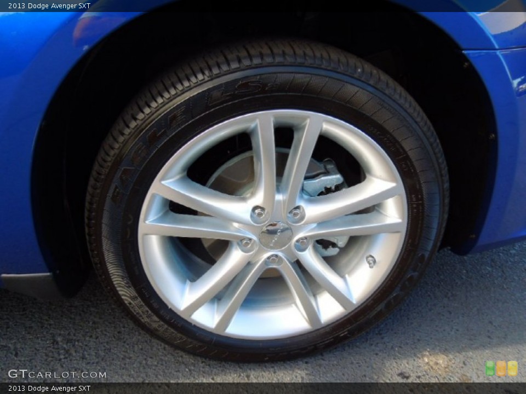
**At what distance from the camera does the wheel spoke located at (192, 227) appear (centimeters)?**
About 136.8 centimeters.

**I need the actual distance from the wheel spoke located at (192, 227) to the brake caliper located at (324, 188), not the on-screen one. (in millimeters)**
About 265 millimeters.

